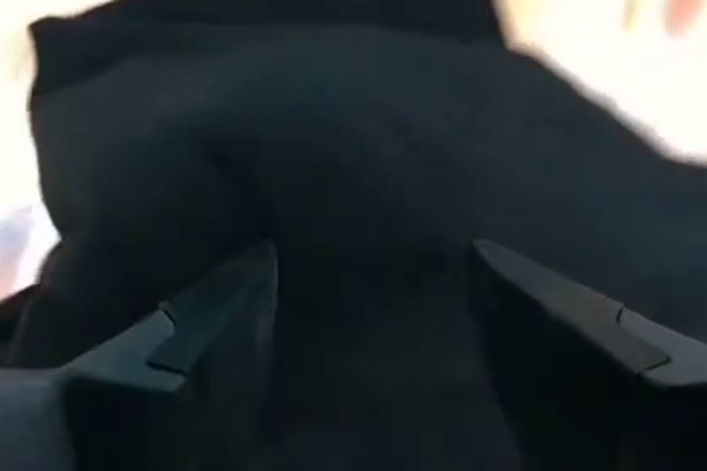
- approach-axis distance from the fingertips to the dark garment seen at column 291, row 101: 0.085 meters
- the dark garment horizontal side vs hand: left
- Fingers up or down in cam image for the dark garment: up
